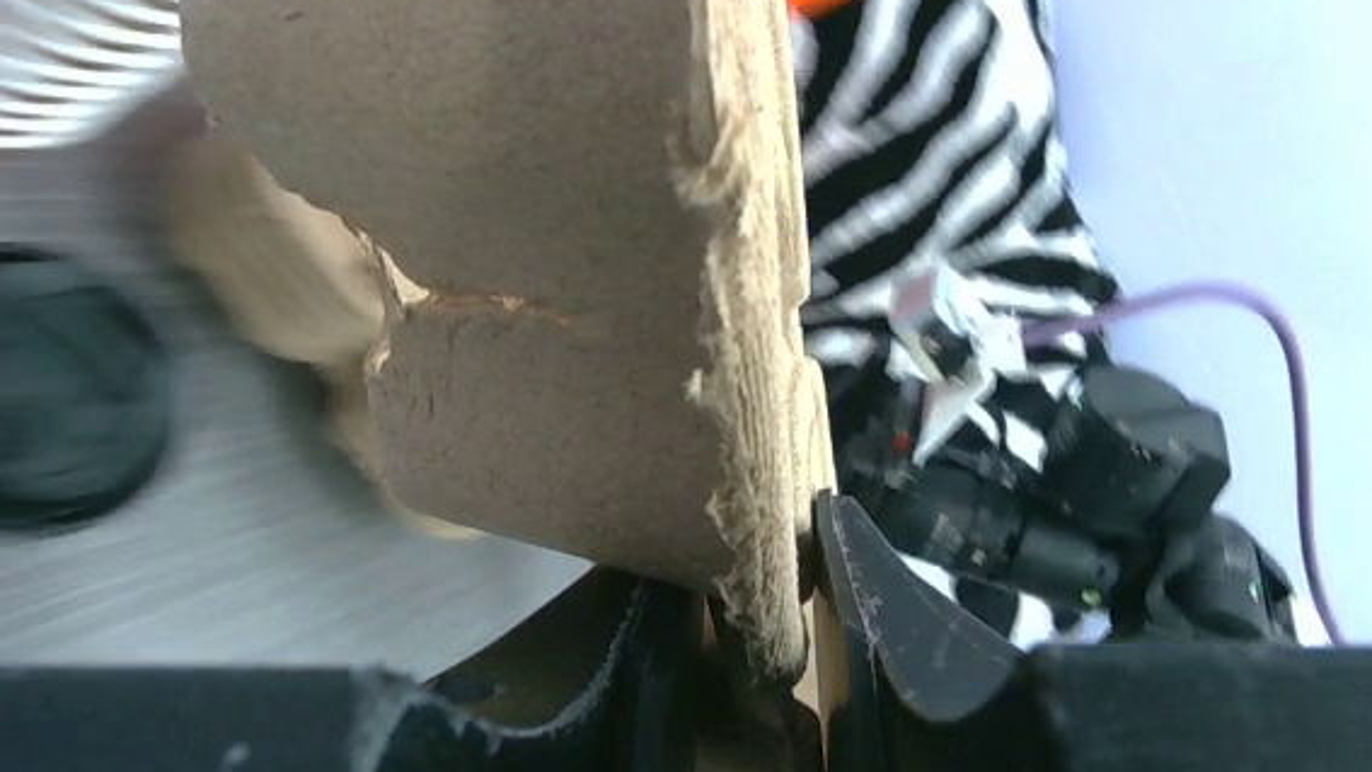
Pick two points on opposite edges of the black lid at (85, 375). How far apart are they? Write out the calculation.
Actual span: about 7.6 cm
Endpoints: (85, 269), (85, 519)
Span in the image = 519 - 269 = 250 px
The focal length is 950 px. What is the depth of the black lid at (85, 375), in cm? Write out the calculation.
Distance from the camera = focal length * actual span / span in the image = 950 * 7.6 / 250 = 28.9 cm
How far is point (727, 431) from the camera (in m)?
0.091
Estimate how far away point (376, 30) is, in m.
0.082
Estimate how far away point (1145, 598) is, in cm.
42.6
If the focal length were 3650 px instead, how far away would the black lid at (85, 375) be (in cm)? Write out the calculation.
Distance from the camera = focal length * actual span / span in the image = 3650 * 7.6 / 250 = 111.0 cm
